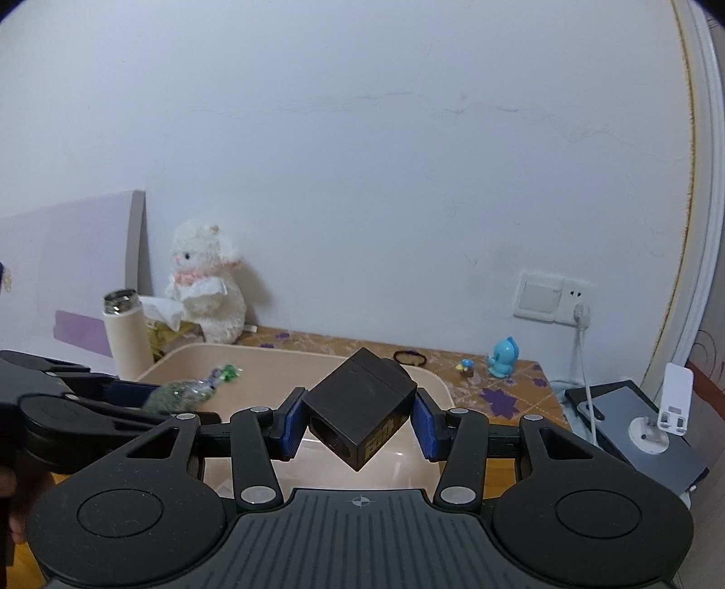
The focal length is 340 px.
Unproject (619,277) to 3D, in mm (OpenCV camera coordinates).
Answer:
(502, -77, 519)

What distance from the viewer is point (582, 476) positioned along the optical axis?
5.5cm

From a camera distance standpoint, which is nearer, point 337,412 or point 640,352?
point 337,412

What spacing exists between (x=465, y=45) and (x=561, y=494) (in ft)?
2.06

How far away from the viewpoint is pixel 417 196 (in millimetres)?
535

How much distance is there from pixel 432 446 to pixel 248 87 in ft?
2.13

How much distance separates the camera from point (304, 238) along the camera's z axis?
23.33 inches

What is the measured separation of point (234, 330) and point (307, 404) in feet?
1.69

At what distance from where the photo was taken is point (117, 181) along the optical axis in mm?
594

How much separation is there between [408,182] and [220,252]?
339 millimetres

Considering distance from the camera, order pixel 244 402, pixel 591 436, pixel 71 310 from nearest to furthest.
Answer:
pixel 244 402, pixel 591 436, pixel 71 310

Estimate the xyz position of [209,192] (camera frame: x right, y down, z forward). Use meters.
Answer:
(-0.300, -0.244, 0.582)

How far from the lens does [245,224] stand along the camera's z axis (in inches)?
23.51

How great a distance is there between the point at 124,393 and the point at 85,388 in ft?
0.10

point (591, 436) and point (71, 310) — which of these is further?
point (71, 310)

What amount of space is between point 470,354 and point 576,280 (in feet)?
0.83

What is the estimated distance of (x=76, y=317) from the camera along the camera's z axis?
0.63 meters

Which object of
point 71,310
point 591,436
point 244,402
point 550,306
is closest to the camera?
point 244,402

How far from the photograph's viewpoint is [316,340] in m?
0.64

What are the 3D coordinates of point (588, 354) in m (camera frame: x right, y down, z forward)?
(0.472, 0.077, 0.588)

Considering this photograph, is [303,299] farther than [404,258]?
Yes

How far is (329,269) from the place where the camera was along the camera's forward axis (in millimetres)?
609

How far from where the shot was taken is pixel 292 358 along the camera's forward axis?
0.35 metres
